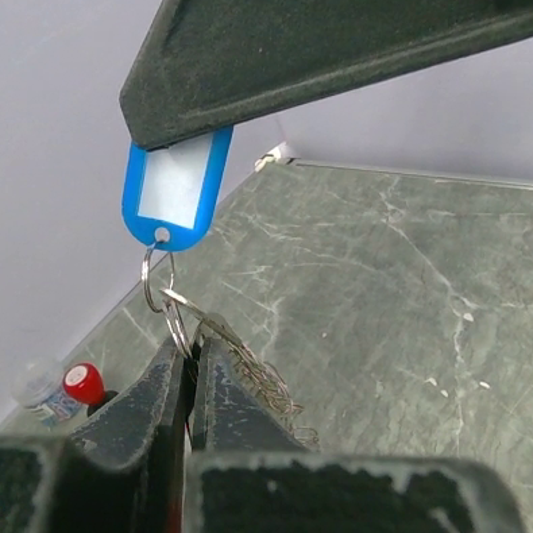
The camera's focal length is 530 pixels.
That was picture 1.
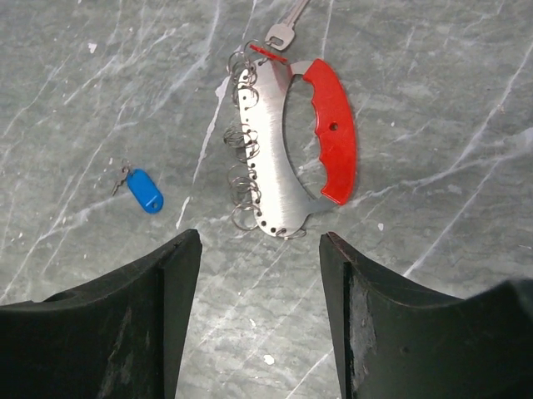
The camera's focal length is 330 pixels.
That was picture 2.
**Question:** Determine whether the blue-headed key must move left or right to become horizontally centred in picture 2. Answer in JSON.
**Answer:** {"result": "right"}

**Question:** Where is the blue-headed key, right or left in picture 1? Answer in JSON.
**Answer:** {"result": "left"}

